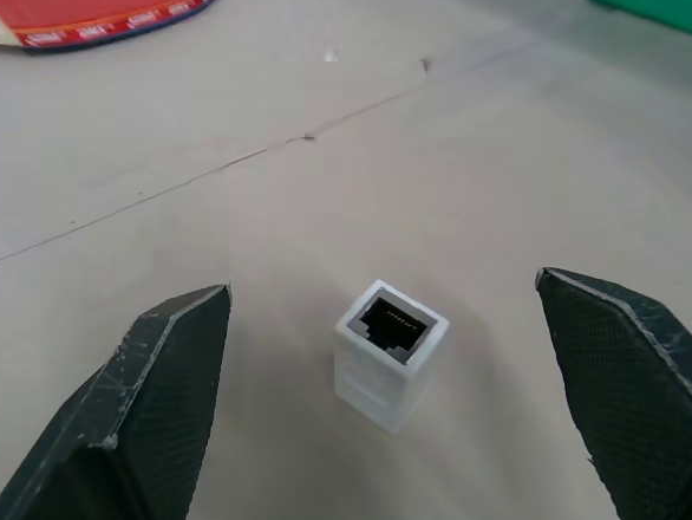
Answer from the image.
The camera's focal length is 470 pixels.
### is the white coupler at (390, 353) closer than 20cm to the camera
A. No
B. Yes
B

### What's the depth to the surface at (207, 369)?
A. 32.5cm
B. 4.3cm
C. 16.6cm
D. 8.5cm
D

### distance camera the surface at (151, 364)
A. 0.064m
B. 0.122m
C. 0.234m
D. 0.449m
A

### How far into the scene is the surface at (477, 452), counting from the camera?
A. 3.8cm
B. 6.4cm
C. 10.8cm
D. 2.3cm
C

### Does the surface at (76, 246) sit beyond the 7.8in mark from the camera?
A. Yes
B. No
B

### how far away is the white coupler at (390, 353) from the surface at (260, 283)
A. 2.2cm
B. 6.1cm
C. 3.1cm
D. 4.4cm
B

